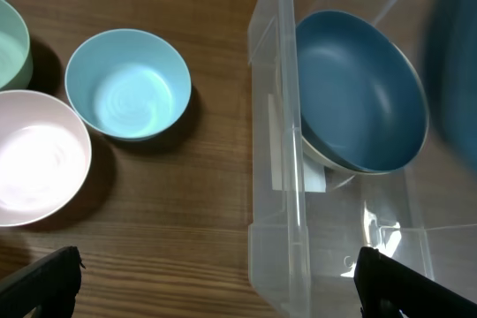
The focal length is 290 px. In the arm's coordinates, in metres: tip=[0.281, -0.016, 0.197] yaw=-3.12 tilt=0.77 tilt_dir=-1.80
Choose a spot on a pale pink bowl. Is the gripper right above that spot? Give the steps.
Pale pink bowl: pixel (13, 146)
Going straight down, the gripper lands at: (170, 249)
Error right in the picture: about -0.159 m
Error up in the picture: about 0.094 m
Picture right, in the arm's axes = (cos(yaw), sin(yaw)) = (cos(-3.12), sin(-3.12)) = (-1.000, -0.022)
Picture up, in the arm's axes = (-sin(yaw), cos(yaw)) = (0.022, -1.000)
Move = error right * picture right + error up * picture up = -0.159 * (-1.000, -0.022) + 0.094 * (0.022, -1.000) = (0.161, -0.091) m
Goal = tip + move = (0.281, -0.016) + (0.161, -0.091) = (0.442, -0.107) m
Length of the move = sqrt(0.161^2 + (-0.091)^2) = 0.185 m
Lined up (within 0.02 m)? 0.185 >= 0.02, so no
